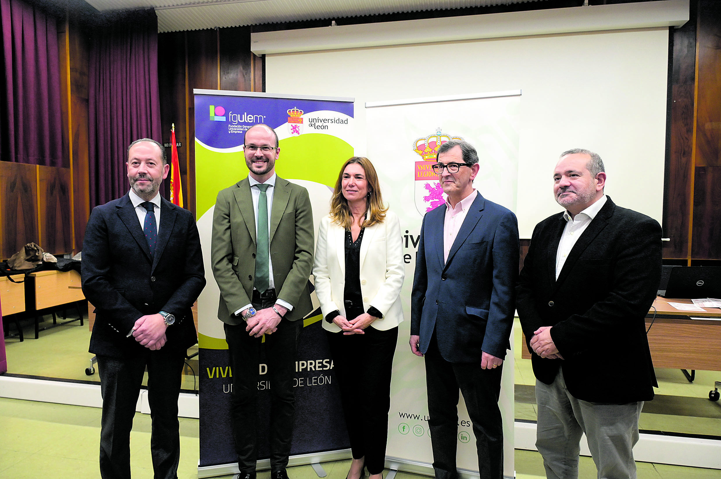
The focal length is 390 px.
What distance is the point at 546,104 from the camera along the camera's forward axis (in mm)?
5113

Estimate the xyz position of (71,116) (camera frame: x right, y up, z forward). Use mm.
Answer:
(-4272, 1818, 5715)

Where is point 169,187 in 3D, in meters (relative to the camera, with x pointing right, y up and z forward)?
(-2.95, 0.81, 5.98)

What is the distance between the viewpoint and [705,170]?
16.2ft

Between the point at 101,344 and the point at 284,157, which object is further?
the point at 284,157

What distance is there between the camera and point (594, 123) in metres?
5.02

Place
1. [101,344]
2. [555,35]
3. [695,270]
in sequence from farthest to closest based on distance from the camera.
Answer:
[555,35], [695,270], [101,344]

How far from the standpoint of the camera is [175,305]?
1903mm

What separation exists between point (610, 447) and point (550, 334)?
18.6 inches

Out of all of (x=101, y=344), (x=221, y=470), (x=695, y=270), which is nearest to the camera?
(x=101, y=344)

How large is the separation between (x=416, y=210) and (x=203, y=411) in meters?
1.80

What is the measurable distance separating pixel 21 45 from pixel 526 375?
7.32 meters

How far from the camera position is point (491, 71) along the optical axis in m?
5.19

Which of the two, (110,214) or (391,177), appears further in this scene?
(391,177)

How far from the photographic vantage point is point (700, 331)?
104 inches

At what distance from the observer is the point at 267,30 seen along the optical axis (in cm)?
576

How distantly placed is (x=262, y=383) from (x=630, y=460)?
193cm

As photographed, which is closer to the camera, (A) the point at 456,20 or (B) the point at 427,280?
(B) the point at 427,280

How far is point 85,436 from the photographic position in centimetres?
275

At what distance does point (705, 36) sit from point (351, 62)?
4459mm

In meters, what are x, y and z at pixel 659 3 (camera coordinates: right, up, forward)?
(3.55, 2.81, 4.59)

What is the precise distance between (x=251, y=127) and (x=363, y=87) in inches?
140

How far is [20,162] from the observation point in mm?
5090
